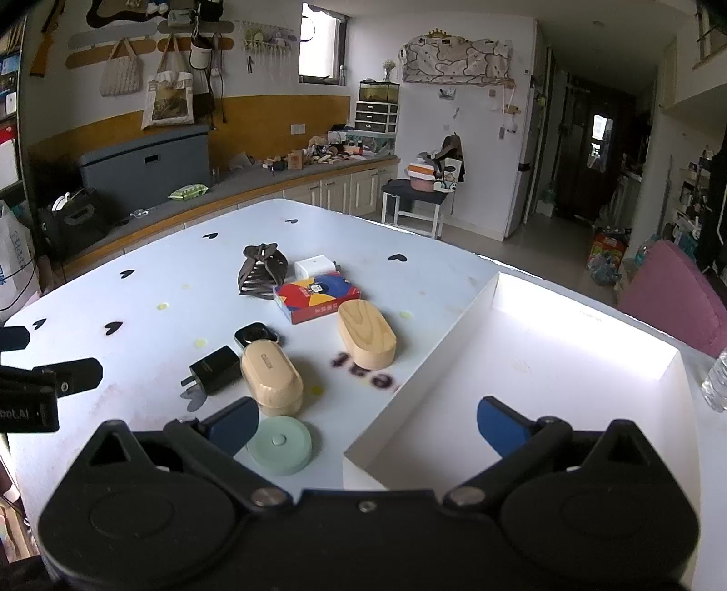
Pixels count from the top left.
Prompt: Which one is less deep in the scene, the spot at (344, 331) or the spot at (214, 374)?
Response: the spot at (214, 374)

Prompt: Could you work out the distance between the spot at (535, 455) and the white box located at (412, 385)?
Response: 20.0 cm

Prompt: depth from camera for the black charger located at (215, 369)
Response: 28.1 cm

